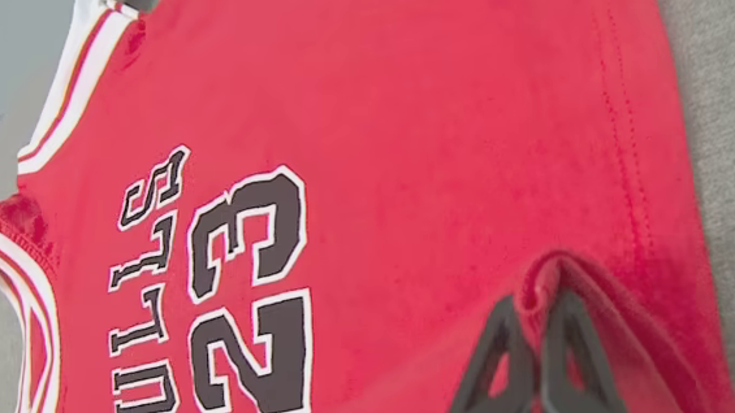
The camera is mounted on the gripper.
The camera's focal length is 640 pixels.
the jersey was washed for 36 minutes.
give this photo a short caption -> gripper pinching a red bulls jersey
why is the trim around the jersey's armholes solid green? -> it isn't green, the trim is white with red and dark stripes.
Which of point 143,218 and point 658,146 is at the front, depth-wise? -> Point 658,146.
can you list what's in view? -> a red sports jersey on a grey surface and a dark gripper pinching its fabric.
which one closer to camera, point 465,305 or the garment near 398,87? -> Point 465,305.
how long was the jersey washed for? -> 36 minutes
